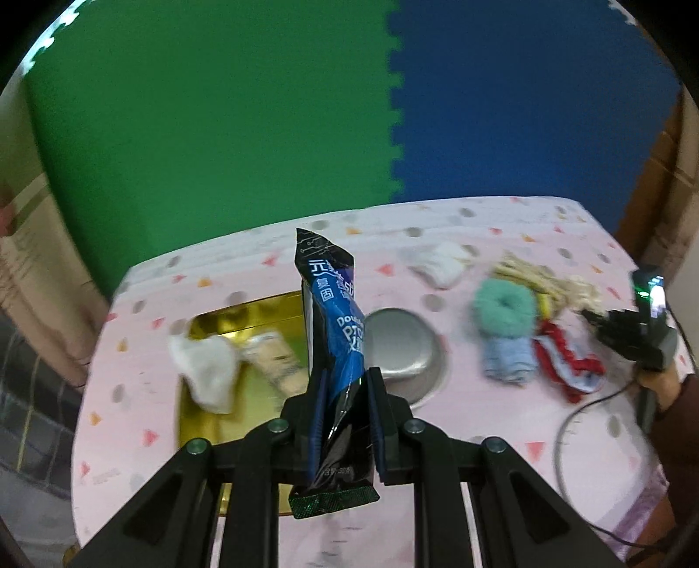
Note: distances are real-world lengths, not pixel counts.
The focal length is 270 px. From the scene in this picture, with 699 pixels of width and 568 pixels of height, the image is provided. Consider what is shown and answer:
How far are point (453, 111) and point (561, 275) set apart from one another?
14.16 inches

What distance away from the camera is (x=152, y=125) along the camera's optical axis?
1.036 feet

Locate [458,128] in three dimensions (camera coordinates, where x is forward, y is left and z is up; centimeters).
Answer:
(41.0, -22.2, 33.8)

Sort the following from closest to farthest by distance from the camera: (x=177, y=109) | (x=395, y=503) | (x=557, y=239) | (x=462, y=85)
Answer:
(x=395, y=503), (x=177, y=109), (x=462, y=85), (x=557, y=239)

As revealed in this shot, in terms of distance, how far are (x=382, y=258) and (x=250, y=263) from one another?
219mm

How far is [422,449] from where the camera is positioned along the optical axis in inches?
2.58

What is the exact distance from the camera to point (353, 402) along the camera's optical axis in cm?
10.6

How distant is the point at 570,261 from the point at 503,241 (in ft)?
0.51

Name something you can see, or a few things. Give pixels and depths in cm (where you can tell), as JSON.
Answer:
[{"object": "black cable", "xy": [569, 418]}, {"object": "small white cloth", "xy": [439, 262], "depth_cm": 36.1}, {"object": "gold tin", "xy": [197, 420], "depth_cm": 24.8}, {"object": "pale sachet", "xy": [278, 358], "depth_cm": 28.9}, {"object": "steel bowl", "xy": [400, 345], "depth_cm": 26.5}]

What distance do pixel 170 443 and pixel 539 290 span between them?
0.50m

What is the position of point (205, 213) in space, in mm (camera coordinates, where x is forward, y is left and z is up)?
(470, 281, 177)

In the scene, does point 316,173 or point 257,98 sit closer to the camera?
point 257,98

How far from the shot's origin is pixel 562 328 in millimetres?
291

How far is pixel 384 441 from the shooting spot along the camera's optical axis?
7.1cm

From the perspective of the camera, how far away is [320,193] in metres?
0.49

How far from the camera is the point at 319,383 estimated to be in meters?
0.10

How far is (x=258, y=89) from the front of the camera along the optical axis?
0.32 m

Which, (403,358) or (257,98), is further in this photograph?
(257,98)
